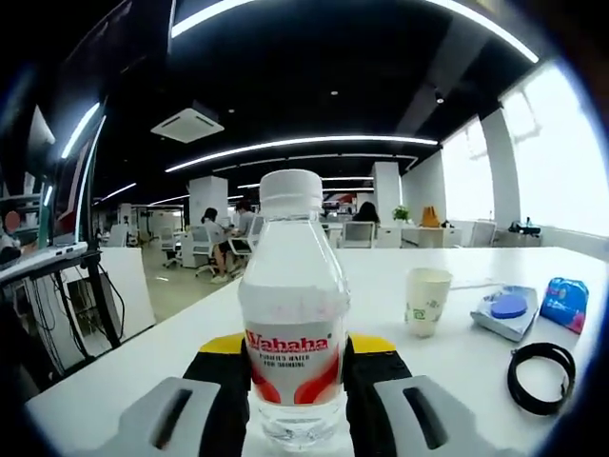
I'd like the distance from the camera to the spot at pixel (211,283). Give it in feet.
Around 9.7 ft

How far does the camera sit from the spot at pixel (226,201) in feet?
Around 17.3 ft

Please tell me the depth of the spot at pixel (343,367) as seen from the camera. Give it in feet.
Around 0.3 ft

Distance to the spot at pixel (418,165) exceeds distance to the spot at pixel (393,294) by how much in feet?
Around 15.1 ft

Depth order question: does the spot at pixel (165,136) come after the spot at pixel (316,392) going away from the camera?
Yes

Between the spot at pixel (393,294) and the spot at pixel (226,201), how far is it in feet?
Around 18.1 ft

